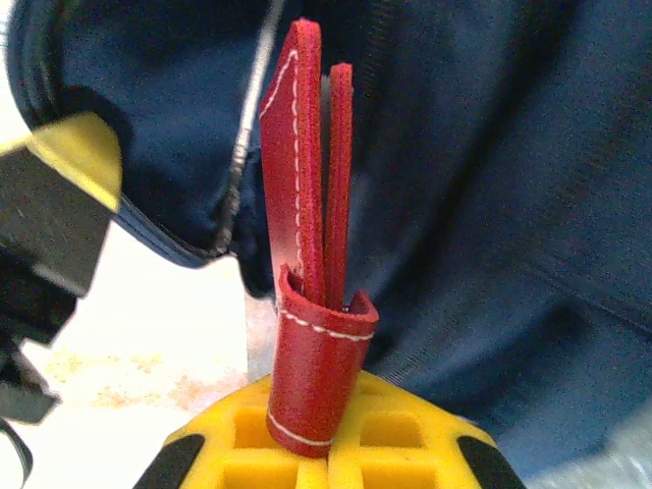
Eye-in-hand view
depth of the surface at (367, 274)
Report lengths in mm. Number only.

187

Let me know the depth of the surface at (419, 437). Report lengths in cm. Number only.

6.7

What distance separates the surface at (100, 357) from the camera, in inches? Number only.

26.1

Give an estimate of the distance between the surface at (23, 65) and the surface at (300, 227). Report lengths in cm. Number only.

13.7

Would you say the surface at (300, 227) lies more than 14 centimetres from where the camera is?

no

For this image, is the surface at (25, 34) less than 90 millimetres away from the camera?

no

